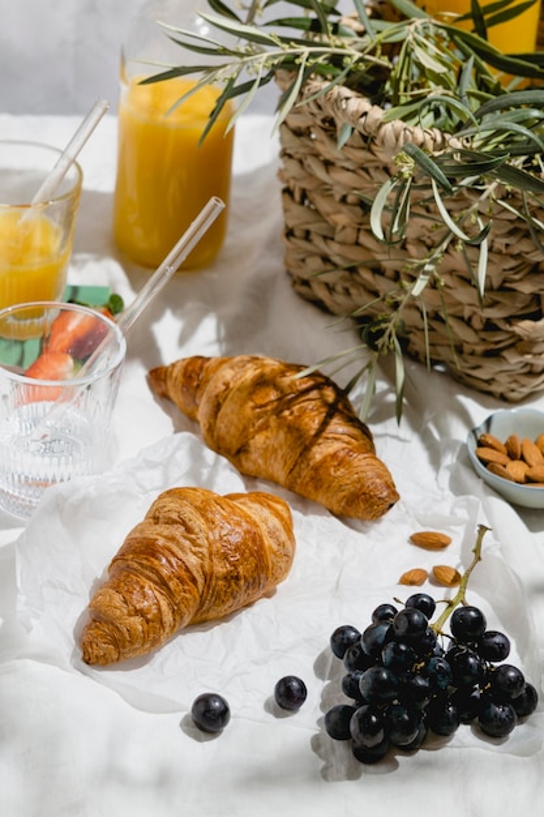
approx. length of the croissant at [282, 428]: 15cm.
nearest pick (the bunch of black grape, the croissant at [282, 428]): The bunch of black grape.
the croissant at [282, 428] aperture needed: 7cm.
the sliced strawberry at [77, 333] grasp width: 3cm.
